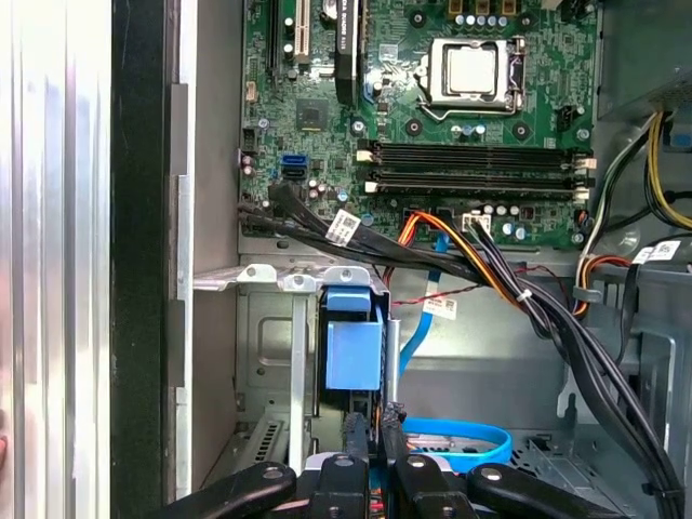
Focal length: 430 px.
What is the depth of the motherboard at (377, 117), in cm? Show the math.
Real span ≈ 24.2 cm
Edge pixels: (243, 113), (591, 125)
Span in pixels = √((591 - 243)² + (125 - 113)²) = 348 px
Distance from the camera = focal length × real span / span in pixels = 430 × 24.2 / 348 = 29.9 cm
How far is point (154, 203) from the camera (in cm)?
14.4
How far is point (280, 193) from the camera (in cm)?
25.2
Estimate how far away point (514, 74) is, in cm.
29.2
